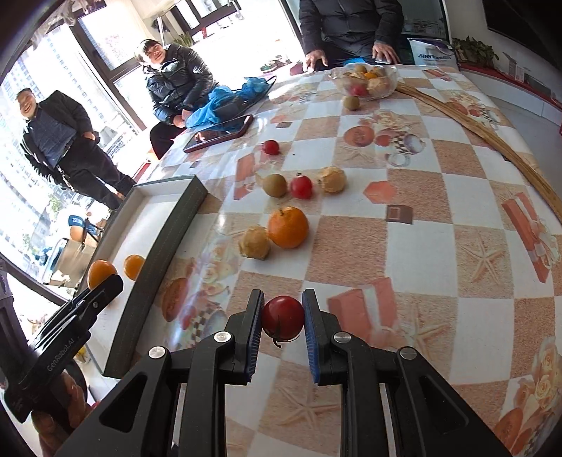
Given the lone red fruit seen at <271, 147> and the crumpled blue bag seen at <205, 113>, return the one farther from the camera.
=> The crumpled blue bag.
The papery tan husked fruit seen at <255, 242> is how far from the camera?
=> 182 mm.
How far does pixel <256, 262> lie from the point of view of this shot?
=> 199 mm.
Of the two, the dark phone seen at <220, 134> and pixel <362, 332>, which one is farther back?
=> The dark phone seen at <220, 134>.
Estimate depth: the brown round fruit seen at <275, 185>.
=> 219 mm.
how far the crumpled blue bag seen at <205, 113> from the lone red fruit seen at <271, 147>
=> 298 mm.
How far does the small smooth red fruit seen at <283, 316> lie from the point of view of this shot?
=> 100 mm.
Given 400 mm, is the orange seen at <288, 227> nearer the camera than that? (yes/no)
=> Yes.
